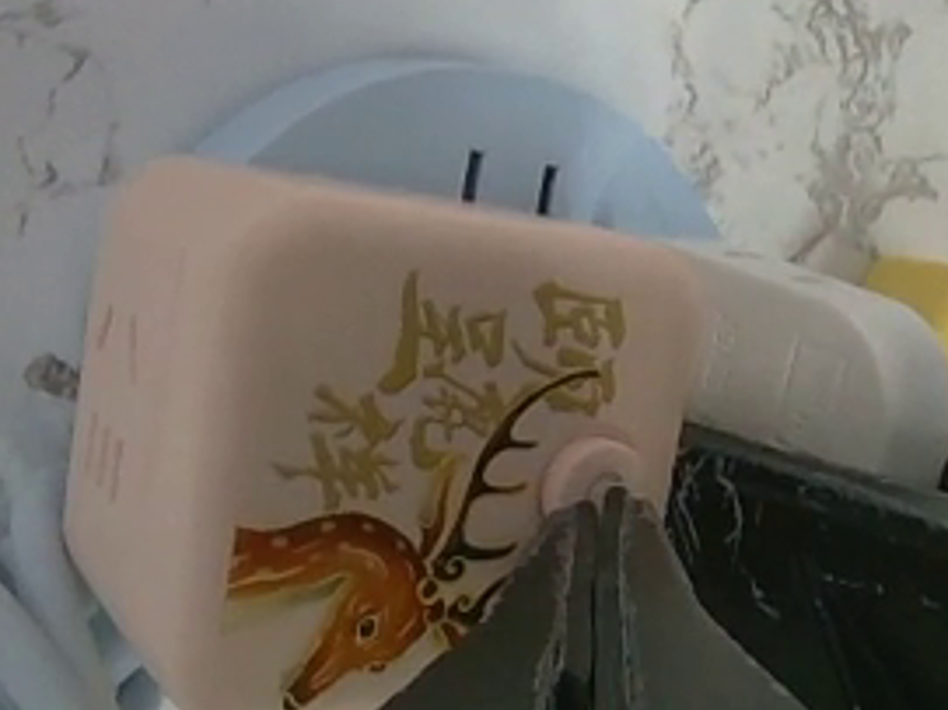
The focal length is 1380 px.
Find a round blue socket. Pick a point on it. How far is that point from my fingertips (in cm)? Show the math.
Where the fingertips would meet: pixel (592, 536), depth ~ 14.9 cm
Round blue socket: pixel (397, 124), depth ~ 20.5 cm
Forward = object depth - fingertip depth = 20.5 - 14.9 = 5.6 cm
Right of the fingertips ~ -3.0 cm
Down from the fingertips ~ -5.5 cm
Total distance = sqrt(forward**2 + right**2 + down**2) = sqrt(5.6**2 + (-3.0)**2 + (-5.5)**2) = 8.4 cm
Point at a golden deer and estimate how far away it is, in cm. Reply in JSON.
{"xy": [390, 578], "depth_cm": 14.2}
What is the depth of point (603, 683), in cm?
9.7
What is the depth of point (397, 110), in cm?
20.5
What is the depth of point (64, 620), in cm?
20.4
